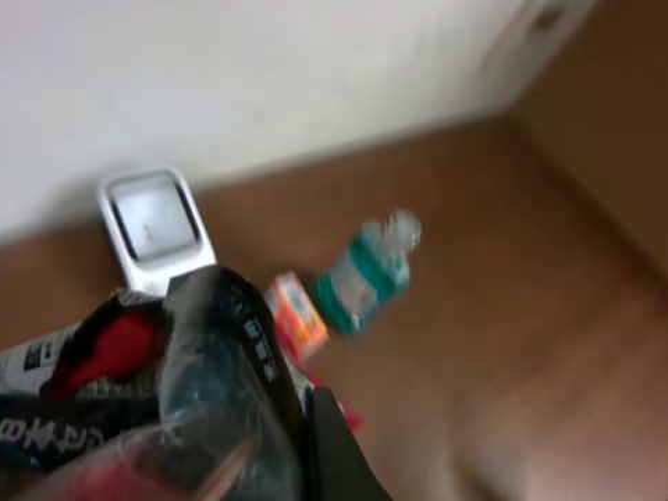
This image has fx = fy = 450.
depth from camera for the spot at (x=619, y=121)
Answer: 85.0 cm from the camera.
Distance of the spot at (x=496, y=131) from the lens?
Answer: The depth is 92.9 cm.
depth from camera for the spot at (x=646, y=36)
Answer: It's roughly 77.8 cm from the lens.
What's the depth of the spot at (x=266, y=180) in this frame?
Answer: Looks like 62.6 cm.
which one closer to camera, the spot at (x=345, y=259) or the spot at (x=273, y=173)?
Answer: The spot at (x=345, y=259) is the nearer one.
